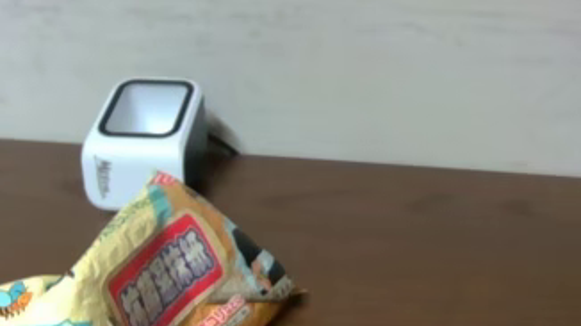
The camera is 24.3 centimeters above the table.
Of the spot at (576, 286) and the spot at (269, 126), the spot at (269, 126) is higher.
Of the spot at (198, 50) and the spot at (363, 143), the spot at (198, 50) is higher.
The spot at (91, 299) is 9.6 centimeters above the table.
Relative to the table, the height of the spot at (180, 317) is 5.4 centimeters.
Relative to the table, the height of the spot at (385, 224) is 0.0 centimeters.
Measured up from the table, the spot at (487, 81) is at 9.1 centimeters.
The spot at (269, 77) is 8.4 centimeters above the table.
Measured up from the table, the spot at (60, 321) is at 9.3 centimeters.
